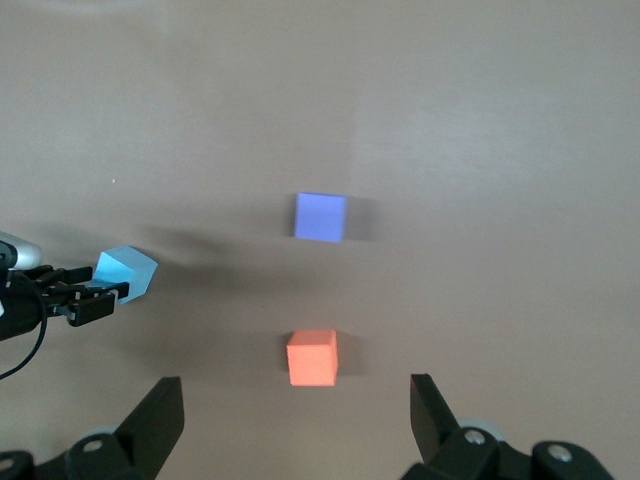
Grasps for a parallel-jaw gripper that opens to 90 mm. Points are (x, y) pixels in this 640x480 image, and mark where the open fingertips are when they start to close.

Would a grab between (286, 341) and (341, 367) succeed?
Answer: Yes

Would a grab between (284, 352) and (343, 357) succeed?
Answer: Yes

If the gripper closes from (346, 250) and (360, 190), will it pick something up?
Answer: No

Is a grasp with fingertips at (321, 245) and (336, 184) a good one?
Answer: Yes

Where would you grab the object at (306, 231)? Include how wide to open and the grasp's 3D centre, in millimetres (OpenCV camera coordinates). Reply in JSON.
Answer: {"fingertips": [[293, 212], [352, 218]], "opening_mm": 82, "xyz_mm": [0, -36, 540]}

